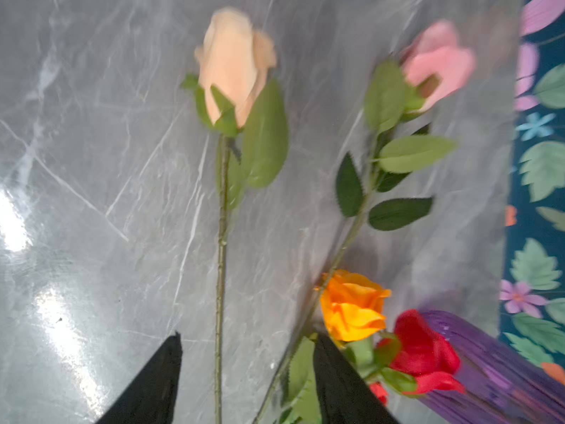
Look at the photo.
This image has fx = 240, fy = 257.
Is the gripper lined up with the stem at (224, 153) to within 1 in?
nope
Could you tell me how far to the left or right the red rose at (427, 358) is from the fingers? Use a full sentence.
The left/right gap between the gripper fingers and the red rose at (427, 358) measures 5.4 in to the right.
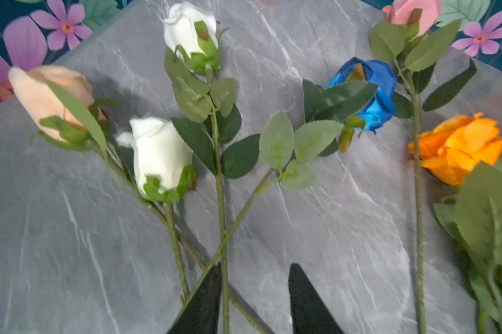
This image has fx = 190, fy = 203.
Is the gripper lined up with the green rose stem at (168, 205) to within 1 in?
nope
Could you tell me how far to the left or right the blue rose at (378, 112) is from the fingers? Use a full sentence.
The left/right gap between the gripper fingers and the blue rose at (378, 112) measures 4.3 in to the right.
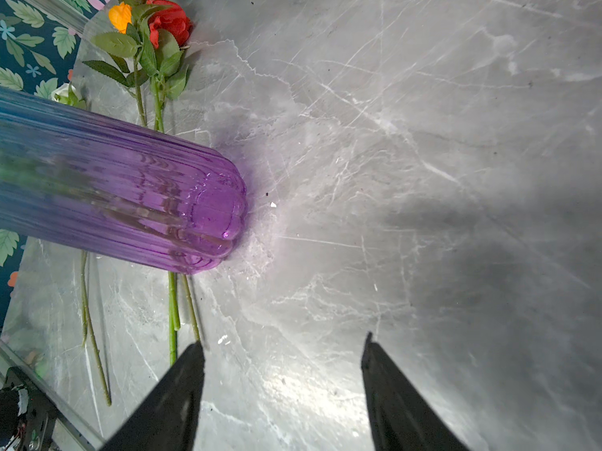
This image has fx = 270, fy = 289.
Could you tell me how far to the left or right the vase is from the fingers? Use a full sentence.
The left/right gap between the gripper fingers and the vase measures 5.8 in to the left.
